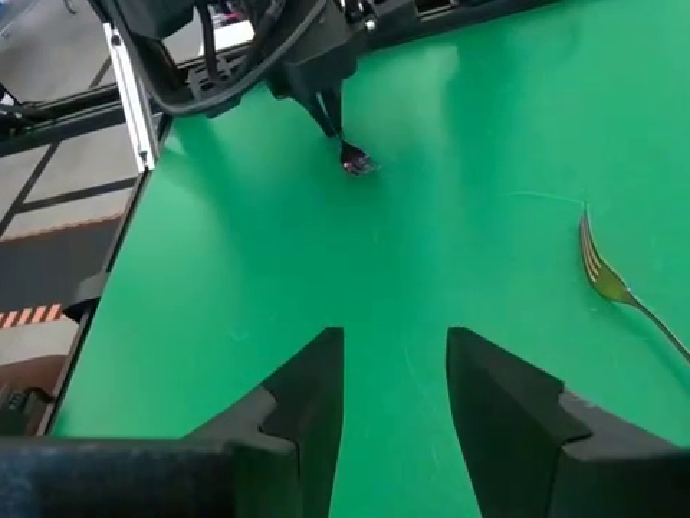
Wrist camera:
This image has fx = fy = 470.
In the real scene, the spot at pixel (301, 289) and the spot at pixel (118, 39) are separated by 359 millimetres, point to point.
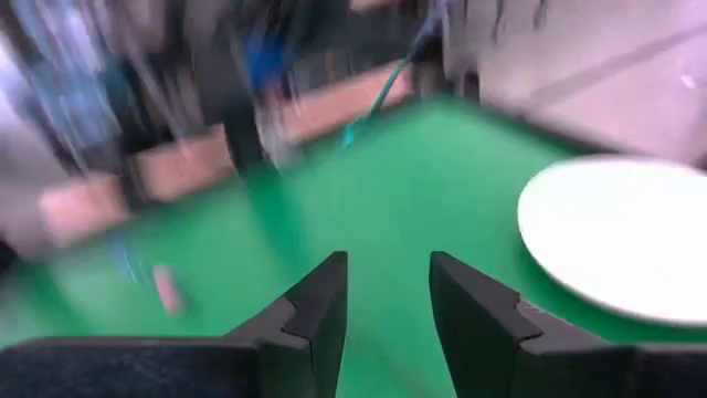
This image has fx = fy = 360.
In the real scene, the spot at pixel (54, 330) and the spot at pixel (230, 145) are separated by 313 millimetres, point to point.
